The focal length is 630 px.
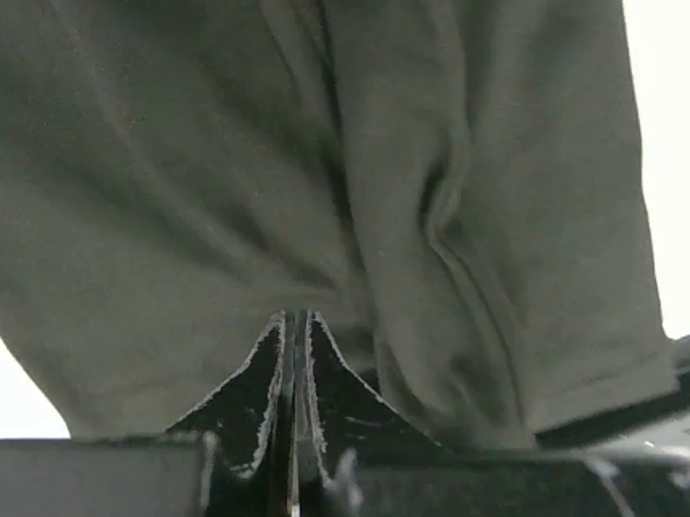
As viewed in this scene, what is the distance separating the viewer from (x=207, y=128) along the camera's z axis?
16.7 cm

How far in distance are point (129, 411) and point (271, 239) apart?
0.258 feet

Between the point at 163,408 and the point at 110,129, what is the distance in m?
0.09

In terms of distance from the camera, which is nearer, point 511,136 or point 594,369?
point 511,136

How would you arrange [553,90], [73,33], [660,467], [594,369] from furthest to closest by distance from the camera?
[594,369]
[553,90]
[73,33]
[660,467]

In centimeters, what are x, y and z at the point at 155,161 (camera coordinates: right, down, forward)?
(-5.1, -2.6, 16.8)

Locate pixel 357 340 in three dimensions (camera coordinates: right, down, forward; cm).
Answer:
(0.4, 2.7, 20.7)

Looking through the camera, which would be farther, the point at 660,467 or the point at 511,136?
the point at 511,136

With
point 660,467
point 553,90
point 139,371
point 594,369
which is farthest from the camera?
point 594,369

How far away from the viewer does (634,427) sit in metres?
0.25

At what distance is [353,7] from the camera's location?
15.8 cm

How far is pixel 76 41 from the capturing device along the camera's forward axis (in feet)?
0.50

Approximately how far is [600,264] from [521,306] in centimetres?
2.7

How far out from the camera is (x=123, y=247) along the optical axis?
0.581ft

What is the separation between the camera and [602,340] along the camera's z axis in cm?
21.3

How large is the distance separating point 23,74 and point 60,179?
0.094 ft

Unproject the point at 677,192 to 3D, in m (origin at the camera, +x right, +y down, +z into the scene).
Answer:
(0.103, -0.021, 0.202)

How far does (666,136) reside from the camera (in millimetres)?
192

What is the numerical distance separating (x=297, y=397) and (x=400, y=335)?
10.6 centimetres

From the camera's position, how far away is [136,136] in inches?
6.46

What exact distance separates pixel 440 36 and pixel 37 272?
130mm

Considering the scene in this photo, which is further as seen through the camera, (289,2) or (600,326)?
(600,326)

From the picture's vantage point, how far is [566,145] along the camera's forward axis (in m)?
0.18
